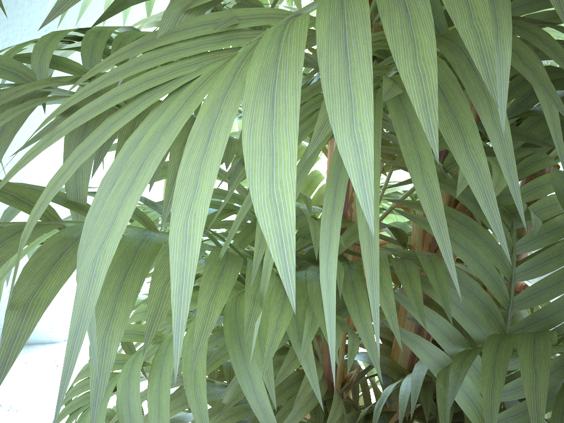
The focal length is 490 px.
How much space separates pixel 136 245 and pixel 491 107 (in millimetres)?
160

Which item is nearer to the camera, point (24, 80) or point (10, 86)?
point (10, 86)

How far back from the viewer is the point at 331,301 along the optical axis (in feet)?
0.66

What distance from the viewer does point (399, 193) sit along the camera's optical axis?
21.5 inches

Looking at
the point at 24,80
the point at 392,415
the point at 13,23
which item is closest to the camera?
the point at 24,80

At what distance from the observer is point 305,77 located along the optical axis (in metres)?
0.27

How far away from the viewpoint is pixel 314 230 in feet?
0.84

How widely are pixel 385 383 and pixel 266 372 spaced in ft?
0.66

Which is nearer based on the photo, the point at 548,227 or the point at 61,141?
the point at 548,227

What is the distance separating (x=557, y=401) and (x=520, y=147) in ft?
0.58

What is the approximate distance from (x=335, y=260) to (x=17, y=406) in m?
1.81

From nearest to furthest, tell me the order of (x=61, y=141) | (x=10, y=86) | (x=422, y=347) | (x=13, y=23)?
(x=10, y=86)
(x=422, y=347)
(x=13, y=23)
(x=61, y=141)

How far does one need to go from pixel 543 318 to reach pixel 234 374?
0.81ft

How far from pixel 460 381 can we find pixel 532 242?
128 millimetres

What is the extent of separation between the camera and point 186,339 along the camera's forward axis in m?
0.25

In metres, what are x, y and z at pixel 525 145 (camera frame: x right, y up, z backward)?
(0.18, 0.05, -0.36)

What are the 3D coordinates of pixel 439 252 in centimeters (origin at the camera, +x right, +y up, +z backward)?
(12, -3, -38)

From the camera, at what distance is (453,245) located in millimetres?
312

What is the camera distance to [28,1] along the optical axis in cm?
104

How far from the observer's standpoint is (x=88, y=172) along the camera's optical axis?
235 millimetres

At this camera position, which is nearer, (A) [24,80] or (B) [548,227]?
(A) [24,80]

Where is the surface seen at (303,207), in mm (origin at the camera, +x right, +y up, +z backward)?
(16, 3, -360)

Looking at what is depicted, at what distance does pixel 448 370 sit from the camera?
29 centimetres
